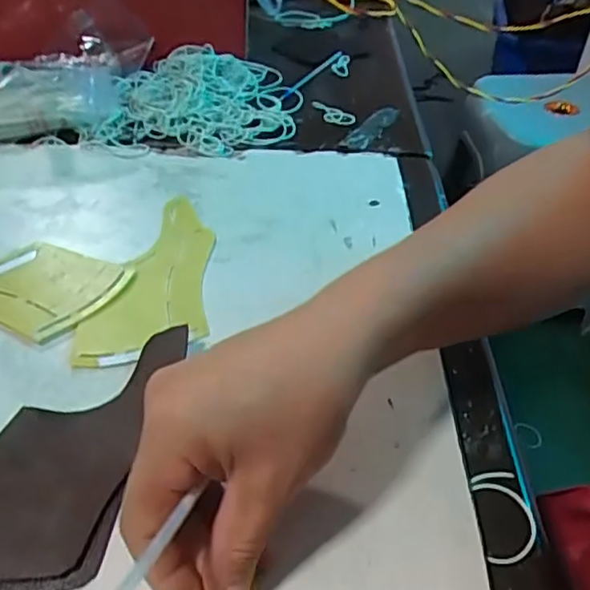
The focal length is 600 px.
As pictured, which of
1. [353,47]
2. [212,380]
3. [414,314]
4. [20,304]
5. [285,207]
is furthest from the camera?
[353,47]

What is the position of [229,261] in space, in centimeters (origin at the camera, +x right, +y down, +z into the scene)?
(-4.3, -2.2, 39.9)

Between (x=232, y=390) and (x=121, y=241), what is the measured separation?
0.229m

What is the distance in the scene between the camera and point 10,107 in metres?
0.500

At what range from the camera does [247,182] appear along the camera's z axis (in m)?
0.469

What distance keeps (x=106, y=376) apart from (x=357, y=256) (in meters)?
0.181

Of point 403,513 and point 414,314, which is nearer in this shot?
point 414,314

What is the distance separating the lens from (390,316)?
239 millimetres

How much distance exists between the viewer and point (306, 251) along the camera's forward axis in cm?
40.3

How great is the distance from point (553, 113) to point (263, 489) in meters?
1.202

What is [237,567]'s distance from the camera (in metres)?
0.228

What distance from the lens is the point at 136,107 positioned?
537 mm

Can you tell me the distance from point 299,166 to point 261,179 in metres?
0.040

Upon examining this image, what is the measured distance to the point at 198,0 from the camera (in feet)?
2.028

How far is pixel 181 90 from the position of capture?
21.49 inches

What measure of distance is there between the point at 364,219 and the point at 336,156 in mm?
92

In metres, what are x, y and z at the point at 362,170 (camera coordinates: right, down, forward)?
(0.054, -0.100, 0.485)

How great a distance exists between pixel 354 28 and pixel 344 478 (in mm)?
573

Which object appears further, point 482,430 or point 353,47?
point 353,47

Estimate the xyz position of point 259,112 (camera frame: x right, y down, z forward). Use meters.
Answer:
(-0.032, -0.166, 0.550)

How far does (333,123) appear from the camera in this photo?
54.7 centimetres

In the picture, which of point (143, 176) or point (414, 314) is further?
point (143, 176)

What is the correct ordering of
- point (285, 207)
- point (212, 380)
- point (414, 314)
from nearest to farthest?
point (212, 380)
point (414, 314)
point (285, 207)
